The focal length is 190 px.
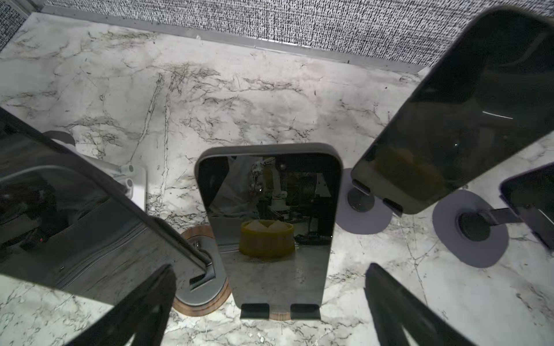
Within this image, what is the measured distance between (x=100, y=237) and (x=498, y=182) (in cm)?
42.5

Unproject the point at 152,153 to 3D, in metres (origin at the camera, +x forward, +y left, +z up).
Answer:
(0.292, 0.175, 0.017)

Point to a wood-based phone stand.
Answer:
[280, 317]

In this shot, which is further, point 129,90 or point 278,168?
point 129,90

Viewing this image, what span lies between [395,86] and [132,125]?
42.4 cm

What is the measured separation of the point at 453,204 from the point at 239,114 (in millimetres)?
314

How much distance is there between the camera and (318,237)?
123mm

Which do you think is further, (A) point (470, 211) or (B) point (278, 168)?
(A) point (470, 211)

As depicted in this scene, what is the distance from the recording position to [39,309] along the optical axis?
0.771ft

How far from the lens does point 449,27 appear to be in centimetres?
28.8

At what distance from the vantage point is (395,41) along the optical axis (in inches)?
12.66

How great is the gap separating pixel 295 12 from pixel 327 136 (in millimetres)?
207

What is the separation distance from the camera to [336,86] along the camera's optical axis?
313 millimetres

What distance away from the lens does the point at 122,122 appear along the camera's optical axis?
310 millimetres

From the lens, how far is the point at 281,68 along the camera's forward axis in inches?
12.93

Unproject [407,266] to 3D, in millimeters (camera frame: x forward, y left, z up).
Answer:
(232, -167, -113)

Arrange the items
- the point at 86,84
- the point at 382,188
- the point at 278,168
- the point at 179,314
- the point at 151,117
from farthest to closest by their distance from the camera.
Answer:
1. the point at 86,84
2. the point at 151,117
3. the point at 179,314
4. the point at 382,188
5. the point at 278,168

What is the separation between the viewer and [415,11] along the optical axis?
283 millimetres
